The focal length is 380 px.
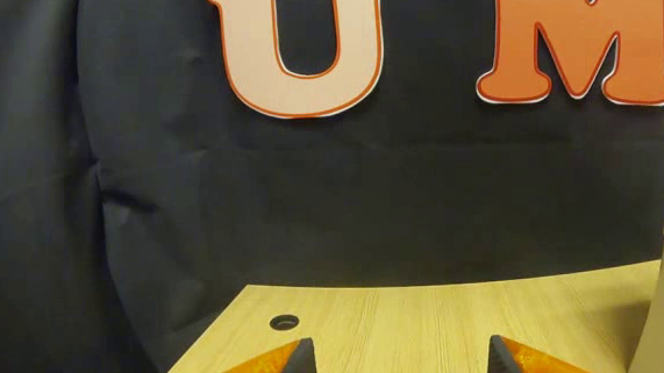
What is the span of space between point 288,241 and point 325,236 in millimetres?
70

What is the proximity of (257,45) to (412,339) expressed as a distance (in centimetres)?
58.1

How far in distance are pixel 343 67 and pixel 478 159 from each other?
0.865 ft

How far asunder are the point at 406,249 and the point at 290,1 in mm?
509

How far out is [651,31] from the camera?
0.380m

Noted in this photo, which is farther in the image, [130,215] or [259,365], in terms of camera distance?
[130,215]

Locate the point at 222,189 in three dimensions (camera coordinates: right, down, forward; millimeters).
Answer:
(-199, 7, 654)

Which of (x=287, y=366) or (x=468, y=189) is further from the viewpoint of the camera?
(x=468, y=189)

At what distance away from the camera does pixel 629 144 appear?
1.560 feet

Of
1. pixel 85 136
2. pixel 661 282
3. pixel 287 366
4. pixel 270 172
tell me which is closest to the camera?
pixel 287 366

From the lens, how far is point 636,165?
486 mm

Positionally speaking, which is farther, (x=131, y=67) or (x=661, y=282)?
(x=131, y=67)

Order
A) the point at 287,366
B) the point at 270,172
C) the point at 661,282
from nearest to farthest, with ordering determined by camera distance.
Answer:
the point at 287,366
the point at 661,282
the point at 270,172

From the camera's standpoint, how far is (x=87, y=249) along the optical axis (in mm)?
468

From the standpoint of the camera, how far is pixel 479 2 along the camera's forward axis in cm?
44.3

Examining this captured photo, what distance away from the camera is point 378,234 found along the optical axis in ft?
2.107

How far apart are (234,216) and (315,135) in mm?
237

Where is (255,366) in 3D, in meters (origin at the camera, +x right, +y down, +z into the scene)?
(-0.030, 0.072, 0.117)

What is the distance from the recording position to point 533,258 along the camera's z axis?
1.983 feet

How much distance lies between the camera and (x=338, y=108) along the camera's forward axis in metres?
0.555

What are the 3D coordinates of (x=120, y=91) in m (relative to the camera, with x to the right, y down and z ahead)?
(-0.332, -0.161, 0.491)

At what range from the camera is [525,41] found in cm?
45.1

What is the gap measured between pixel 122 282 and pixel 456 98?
0.629 metres
